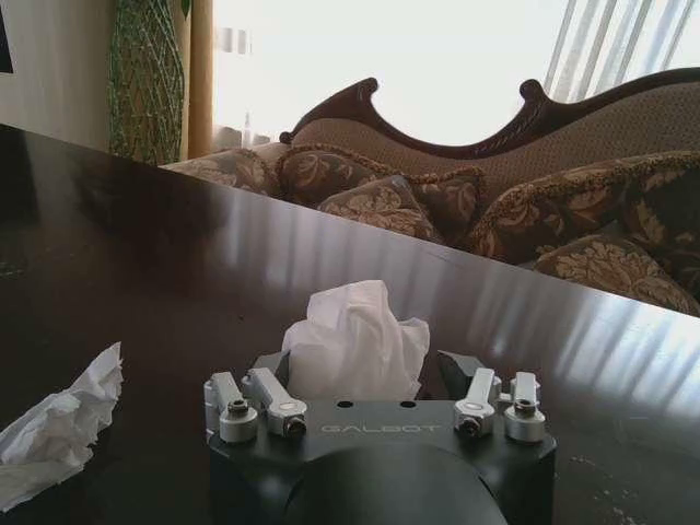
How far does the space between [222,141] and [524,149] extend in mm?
1827

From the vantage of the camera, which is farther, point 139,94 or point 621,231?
point 139,94

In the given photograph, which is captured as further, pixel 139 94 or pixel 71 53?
pixel 71 53

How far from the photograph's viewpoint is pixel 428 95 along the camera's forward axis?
2055 millimetres

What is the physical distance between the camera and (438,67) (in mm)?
1995

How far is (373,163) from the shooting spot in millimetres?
1462

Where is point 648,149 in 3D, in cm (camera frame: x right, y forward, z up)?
(88.6, 124.3, 34.0)

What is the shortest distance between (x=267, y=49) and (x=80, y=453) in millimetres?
2477

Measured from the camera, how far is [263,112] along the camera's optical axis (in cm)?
241.5

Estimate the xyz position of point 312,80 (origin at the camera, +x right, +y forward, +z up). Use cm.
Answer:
(-17.4, 223.3, 96.7)

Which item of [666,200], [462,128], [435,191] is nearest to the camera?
[666,200]

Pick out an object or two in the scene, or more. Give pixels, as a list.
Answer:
- tabletop (164, 252)
- white paper ball (356, 337)

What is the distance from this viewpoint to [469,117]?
202.1 cm

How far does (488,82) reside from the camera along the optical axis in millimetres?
1941

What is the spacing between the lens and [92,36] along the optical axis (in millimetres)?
2312

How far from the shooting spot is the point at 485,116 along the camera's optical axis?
6.548ft

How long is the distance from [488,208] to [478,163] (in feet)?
0.69

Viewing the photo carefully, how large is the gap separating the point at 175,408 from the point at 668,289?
1195 millimetres
